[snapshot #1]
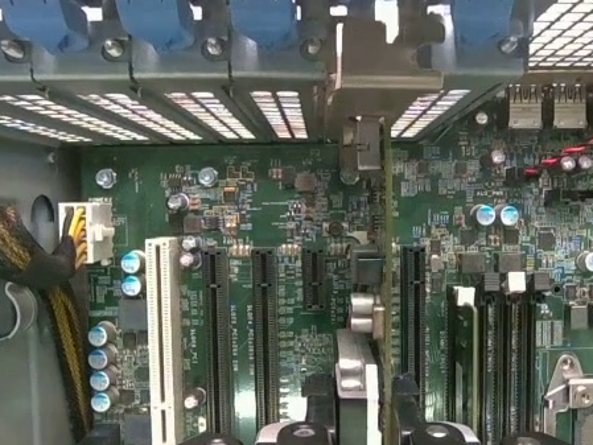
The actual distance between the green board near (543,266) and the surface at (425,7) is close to 0.147 meters.
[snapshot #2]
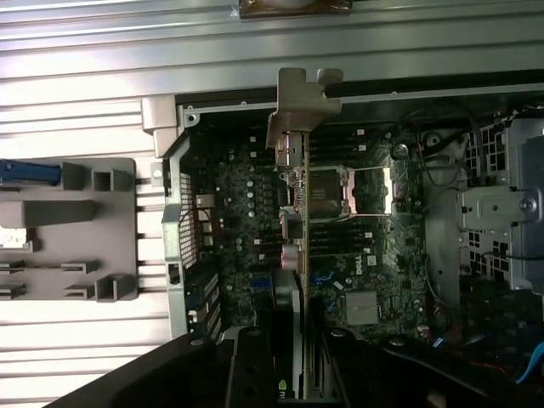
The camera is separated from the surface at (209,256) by 0.456 meters.
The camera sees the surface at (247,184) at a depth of 0.451 meters.
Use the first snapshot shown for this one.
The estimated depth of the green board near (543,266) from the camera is 0.211 meters.
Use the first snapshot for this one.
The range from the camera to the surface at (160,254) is 0.207 meters.
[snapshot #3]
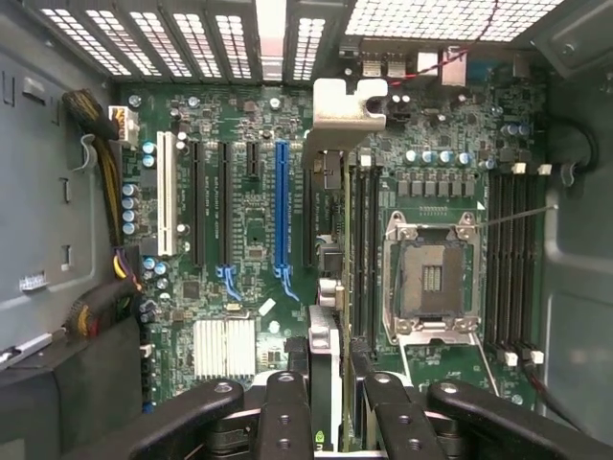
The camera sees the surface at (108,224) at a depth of 0.262 meters.
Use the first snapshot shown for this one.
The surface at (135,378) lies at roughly 0.221 meters from the camera.
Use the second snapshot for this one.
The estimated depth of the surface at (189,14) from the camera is 0.473 meters.
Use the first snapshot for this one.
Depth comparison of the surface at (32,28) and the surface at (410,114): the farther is the surface at (410,114).
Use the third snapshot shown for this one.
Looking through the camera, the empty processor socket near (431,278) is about 0.289 meters away.
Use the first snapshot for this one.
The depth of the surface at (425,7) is 0.104 meters.
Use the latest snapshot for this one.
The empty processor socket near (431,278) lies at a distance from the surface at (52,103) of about 0.269 meters.
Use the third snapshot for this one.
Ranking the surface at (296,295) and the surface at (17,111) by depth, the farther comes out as the surface at (296,295).
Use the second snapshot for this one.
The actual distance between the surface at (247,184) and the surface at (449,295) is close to 0.323 meters.
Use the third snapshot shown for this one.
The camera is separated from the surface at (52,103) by 0.199 meters.
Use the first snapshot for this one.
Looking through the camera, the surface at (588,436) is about 0.210 meters away.
